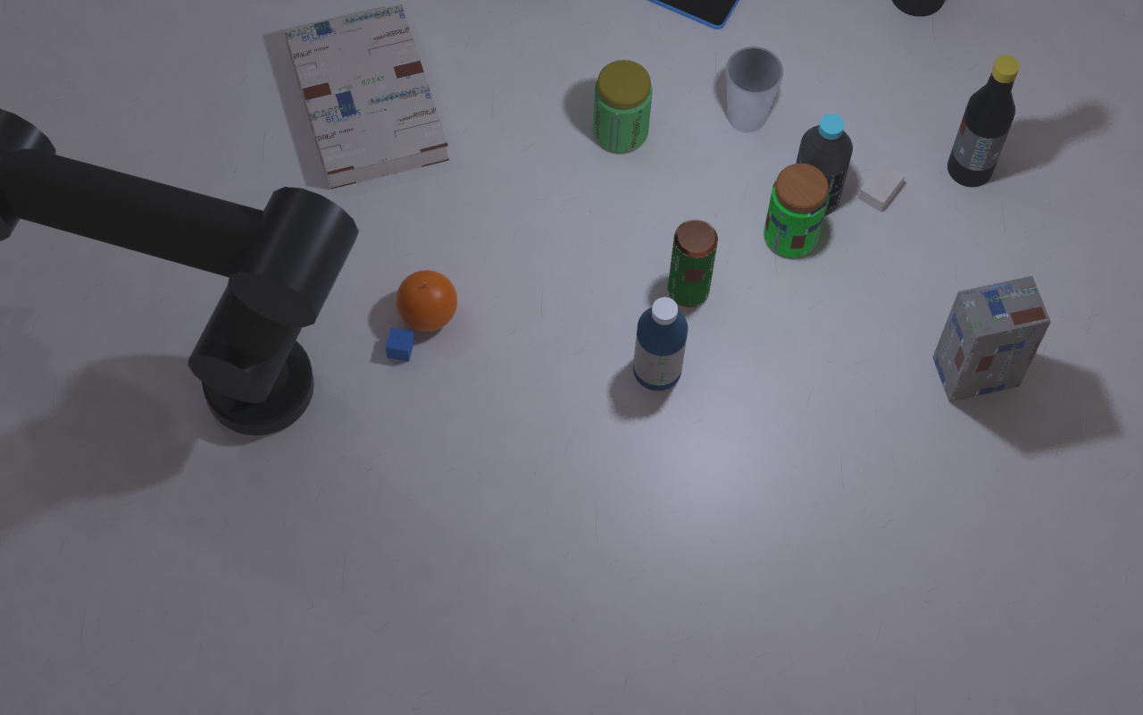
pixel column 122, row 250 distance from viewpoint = 259 centimetres
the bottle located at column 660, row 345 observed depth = 242 centimetres
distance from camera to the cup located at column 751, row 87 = 269 centimetres
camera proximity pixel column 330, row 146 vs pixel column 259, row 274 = pixel column 259, row 274
